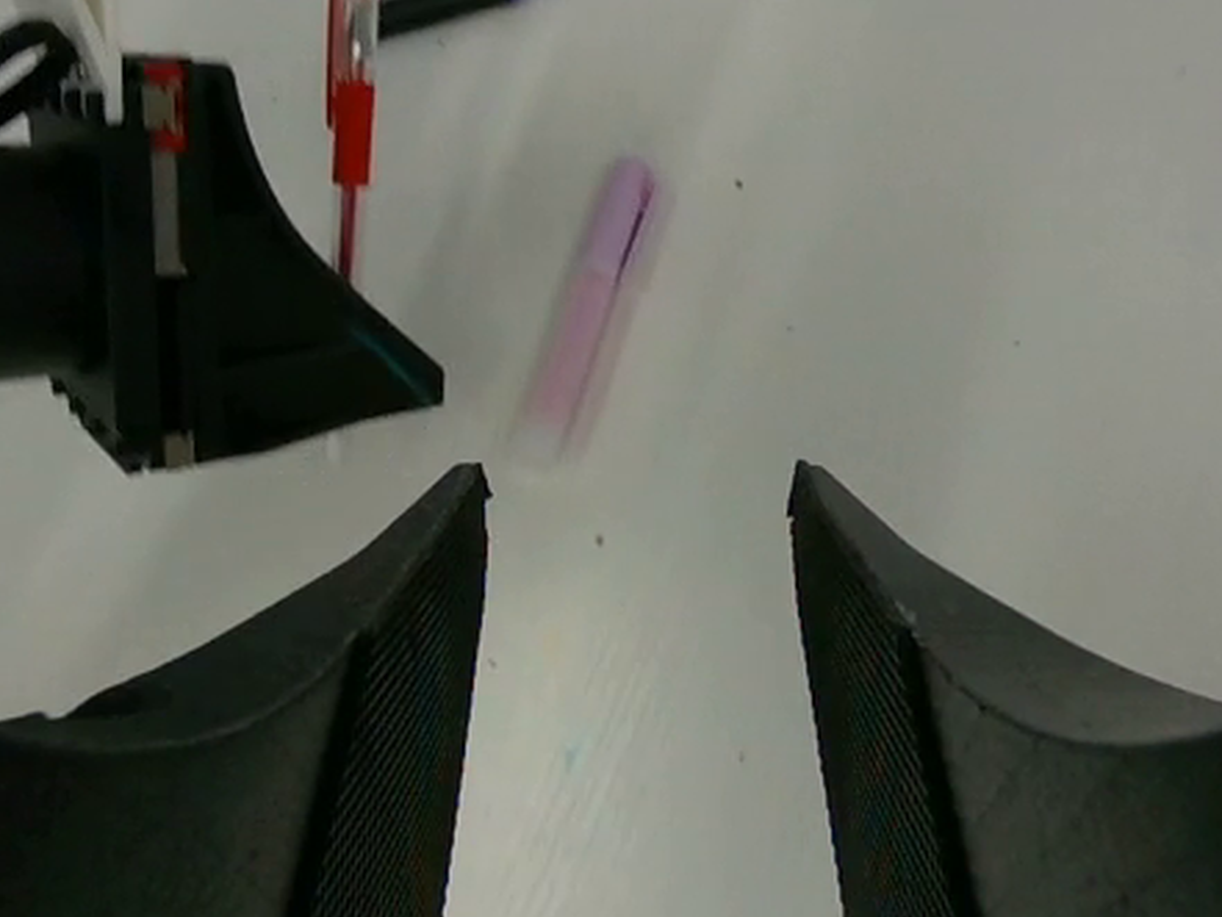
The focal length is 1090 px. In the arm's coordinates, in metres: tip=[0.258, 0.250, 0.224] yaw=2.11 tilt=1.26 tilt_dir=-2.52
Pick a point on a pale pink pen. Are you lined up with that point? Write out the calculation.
Pale pink pen: at (572, 367)
Going straight down, the gripper lands at: (807, 653)
Offset right in the image ≈ -0.075 m
Offset up in the image ≈ 0.099 m
Image right, in the arm's axes = (cos(yaw), sin(yaw)) = (cos(2.11), sin(2.11)) = (-0.513, 0.858)
Image up, in the arm's axes = (-sin(yaw), cos(yaw)) = (-0.858, -0.513)
Move = offset right × image right + offset up × image up = -0.075 × (-0.513, 0.858) + 0.099 × (-0.858, -0.513) = (-0.046, -0.115) m
New position = tip + move = (0.258, 0.250) + (-0.046, -0.115) = (0.212, 0.135) m
Length of the move = √((-0.046)² + (-0.115)²) = 0.124 m
Lined up (within 0.02 m)? 0.124 ≥ 0.02, so no
